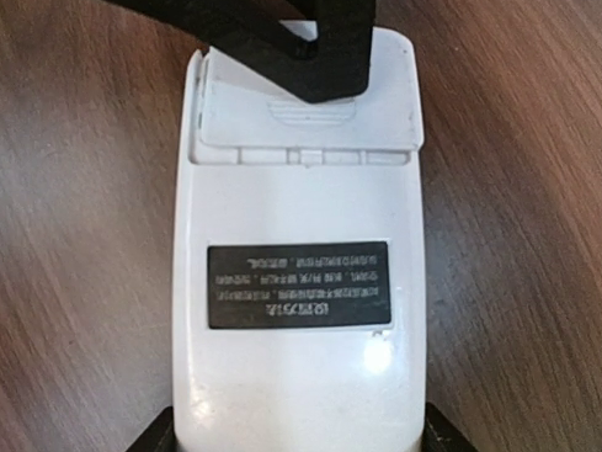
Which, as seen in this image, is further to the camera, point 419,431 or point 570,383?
point 570,383

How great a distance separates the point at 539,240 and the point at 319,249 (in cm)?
6.7

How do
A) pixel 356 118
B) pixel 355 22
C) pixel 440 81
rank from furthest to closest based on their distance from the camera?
pixel 440 81 → pixel 356 118 → pixel 355 22

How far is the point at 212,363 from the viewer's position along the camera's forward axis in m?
0.079

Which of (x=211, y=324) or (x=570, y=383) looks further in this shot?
(x=570, y=383)

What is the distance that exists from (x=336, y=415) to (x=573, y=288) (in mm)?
79

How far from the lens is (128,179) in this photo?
10.2 cm

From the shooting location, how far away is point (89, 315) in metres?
0.098

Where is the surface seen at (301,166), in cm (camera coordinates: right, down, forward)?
(0.0, -1.2, 8.6)

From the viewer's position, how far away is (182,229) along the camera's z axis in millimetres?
85

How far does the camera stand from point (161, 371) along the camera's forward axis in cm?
9.7

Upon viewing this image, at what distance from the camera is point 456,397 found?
100mm

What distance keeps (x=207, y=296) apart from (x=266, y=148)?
0.108ft

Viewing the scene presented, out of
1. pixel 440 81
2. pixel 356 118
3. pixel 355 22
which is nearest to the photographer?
pixel 355 22

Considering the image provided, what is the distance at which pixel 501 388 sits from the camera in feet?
0.329

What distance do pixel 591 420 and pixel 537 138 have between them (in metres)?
0.091

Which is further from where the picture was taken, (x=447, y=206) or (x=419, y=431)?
(x=447, y=206)

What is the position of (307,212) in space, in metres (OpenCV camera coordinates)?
(0.001, -0.003, 0.085)

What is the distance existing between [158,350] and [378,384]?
0.179 feet

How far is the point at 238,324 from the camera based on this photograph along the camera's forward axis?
81mm

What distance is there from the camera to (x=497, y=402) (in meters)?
0.100

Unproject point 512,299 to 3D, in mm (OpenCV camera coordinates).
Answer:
(58, 21, 103)

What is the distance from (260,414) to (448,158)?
79 millimetres
